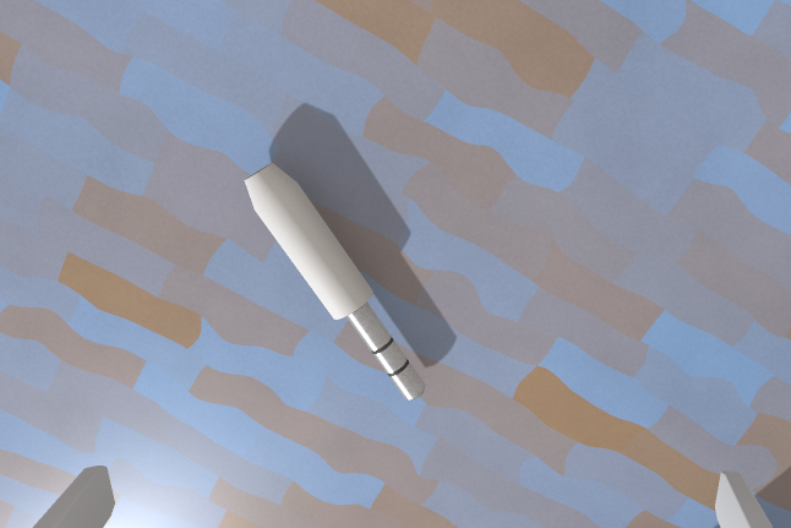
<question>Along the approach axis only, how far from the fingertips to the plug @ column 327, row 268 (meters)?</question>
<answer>about 0.054 meters</answer>
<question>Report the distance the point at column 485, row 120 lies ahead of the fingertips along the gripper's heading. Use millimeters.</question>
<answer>about 66 millimeters</answer>
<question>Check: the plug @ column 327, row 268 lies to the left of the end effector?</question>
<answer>yep</answer>
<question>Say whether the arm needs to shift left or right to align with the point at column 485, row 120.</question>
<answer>right</answer>
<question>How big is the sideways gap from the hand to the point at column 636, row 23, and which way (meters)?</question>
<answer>0.047 meters to the right</answer>
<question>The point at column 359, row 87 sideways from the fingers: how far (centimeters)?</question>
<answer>1.7 centimeters to the left</answer>
